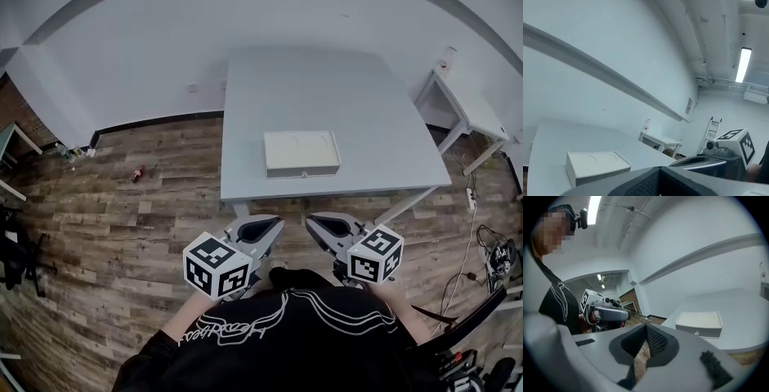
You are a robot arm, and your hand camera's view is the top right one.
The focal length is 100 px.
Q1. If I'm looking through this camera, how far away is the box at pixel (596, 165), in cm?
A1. 28.3cm

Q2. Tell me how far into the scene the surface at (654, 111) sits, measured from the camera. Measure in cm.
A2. 204.1cm

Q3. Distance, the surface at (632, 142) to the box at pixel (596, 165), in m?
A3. 0.704m

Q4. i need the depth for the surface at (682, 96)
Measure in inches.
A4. 102.8in

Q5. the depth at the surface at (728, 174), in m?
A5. 0.095m

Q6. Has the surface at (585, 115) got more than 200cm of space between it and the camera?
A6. No

